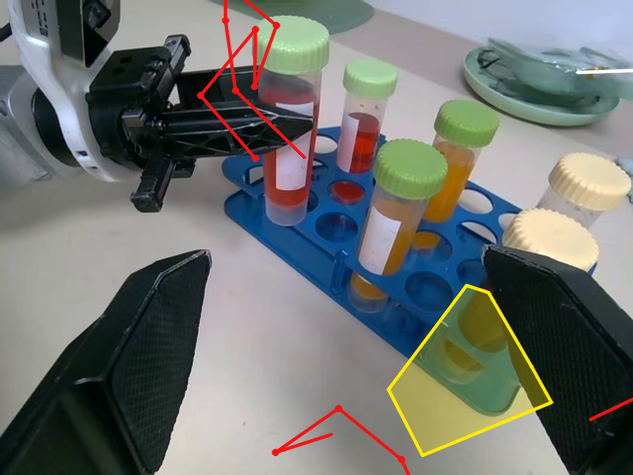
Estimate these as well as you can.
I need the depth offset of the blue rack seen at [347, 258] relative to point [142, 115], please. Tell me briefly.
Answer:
It's 4.8 cm deeper.
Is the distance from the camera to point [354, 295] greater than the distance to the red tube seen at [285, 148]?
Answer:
Yes.
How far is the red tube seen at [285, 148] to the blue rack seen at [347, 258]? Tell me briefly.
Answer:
Around 7.4 cm, point to point.
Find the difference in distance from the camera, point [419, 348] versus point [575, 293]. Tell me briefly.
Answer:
Looks like 16.7 cm.
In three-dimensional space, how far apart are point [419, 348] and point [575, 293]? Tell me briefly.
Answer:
~17.8 cm
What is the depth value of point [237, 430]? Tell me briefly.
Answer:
The camera is 20.8 cm from point [237, 430].
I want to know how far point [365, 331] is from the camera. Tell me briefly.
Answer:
Around 25.6 cm.
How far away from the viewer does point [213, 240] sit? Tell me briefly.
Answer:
It's roughly 29.6 cm from the lens.
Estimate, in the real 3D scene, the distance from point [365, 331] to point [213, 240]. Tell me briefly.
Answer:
Close to 13.0 cm.
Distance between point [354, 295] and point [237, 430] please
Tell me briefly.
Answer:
That's roughly 10.4 cm.
